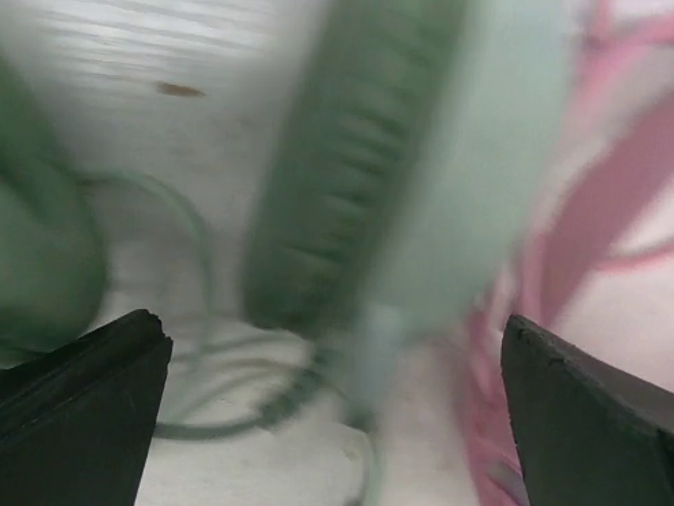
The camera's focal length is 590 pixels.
| camera-to-surface at [200, 64] distance | 17.5 centimeters |
| camera-to-surface at [604, 460] distance | 8.5 centimeters |
| camera-to-surface at [669, 386] distance | 24.7 centimeters |
| camera-to-surface at [152, 409] distance | 13.9 centimeters |
